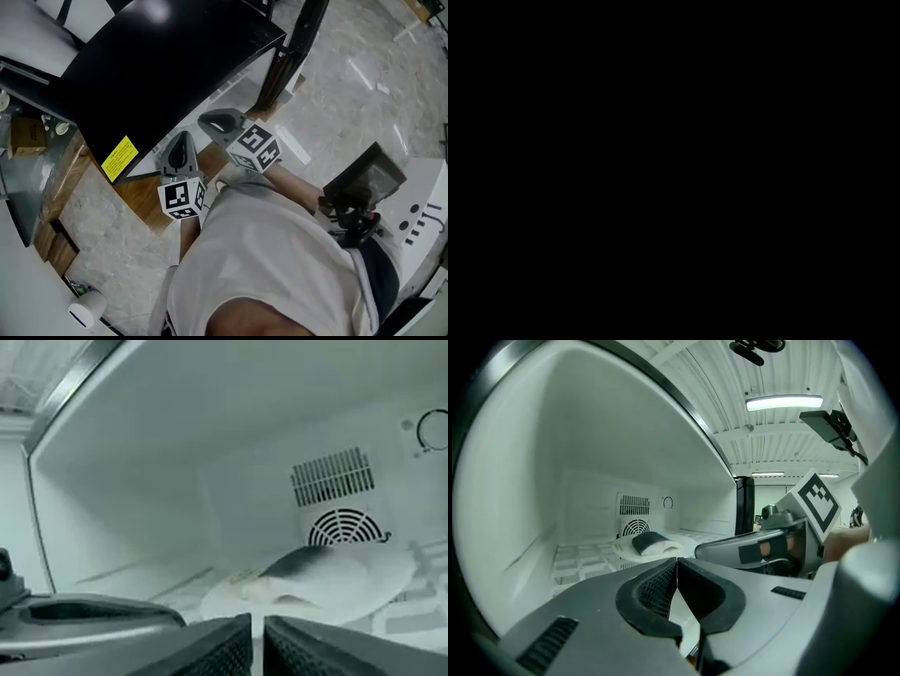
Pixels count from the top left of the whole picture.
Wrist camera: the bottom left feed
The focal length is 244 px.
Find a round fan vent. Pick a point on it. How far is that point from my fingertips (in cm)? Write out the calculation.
Where the fingertips would meet: pixel (239, 612), depth ≈ 10.7 cm
Round fan vent: pixel (348, 532), depth ≈ 26.5 cm
Forward = object depth − fingertip depth = 26.5 − 10.7 = 15.8 cm
Right of the fingertips ≈ 11.3 cm
Down from the fingertips ≈ -1.4 cm
Total distance = √(forward² + right² + down²) = √(15.8² + 11.3² + (-1.4)²) = 19.5 cm
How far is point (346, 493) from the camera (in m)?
0.266
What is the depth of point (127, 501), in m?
0.248
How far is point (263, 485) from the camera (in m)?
0.310
